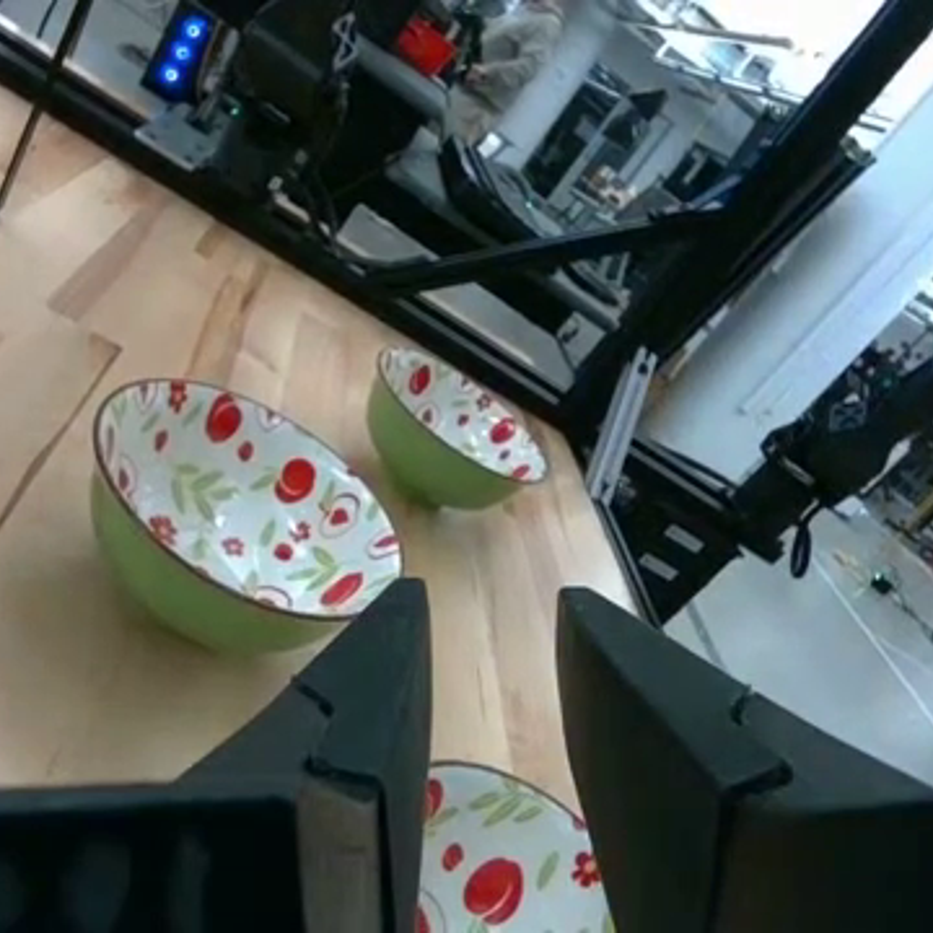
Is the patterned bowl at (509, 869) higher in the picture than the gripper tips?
no
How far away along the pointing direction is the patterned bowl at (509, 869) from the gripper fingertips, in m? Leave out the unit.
0.10
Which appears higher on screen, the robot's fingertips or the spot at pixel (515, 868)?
the robot's fingertips
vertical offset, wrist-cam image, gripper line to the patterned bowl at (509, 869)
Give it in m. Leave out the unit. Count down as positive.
0.14
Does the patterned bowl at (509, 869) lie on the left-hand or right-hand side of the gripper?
right
